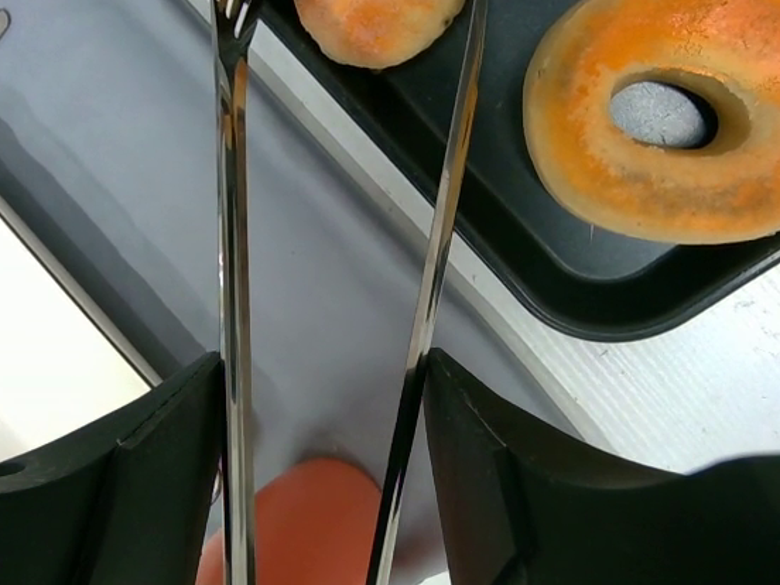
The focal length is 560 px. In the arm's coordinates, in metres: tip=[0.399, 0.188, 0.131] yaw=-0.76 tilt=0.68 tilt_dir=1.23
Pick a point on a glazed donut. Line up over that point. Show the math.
Glazed donut: at (375, 6)
Where the gripper would land: (402, 279)
Error right in the picture ≈ -0.005 m
Error up in the picture ≈ 0.099 m
Picture right, in the arm's axes = (cos(yaw), sin(yaw)) = (cos(-0.76), sin(-0.76)) = (0.725, -0.689)
Picture up, in the arm's axes = (-sin(yaw), cos(yaw)) = (0.689, 0.725)
Move = error right × picture right + error up × picture up = -0.005 × (0.725, -0.689) + 0.099 × (0.689, 0.725) = (0.065, 0.075) m
New position = tip + move = (0.399, 0.188) + (0.065, 0.075) = (0.464, 0.263) m
Length of the move = √(0.065² + 0.075²) = 0.099 m
Lined up before moving (within 0.02 m)? 0.099 ≥ 0.02, so no
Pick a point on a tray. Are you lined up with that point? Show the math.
Tray: at (604, 286)
Where the gripper would land: (402, 279)
Error right in the picture ≈ 0.078 m
Error up in the picture ≈ 0.001 m
Picture right, in the arm's axes = (cos(yaw), sin(yaw)) = (cos(-0.76), sin(-0.76)) = (0.725, -0.689)
Picture up, in the arm's axes = (-sin(yaw), cos(yaw)) = (0.689, 0.725)
Move = error right × picture right + error up × picture up = 0.078 × (0.725, -0.689) + 0.001 × (0.689, 0.725) = (0.057, -0.053) m
New position = tip + move = (0.399, 0.188) + (0.057, -0.053) = (0.456, 0.135) m
Length of the move = √(0.057² + (-0.053)²) = 0.078 m
Lined up (within 0.02 m)? 0.078 ≥ 0.02, so no
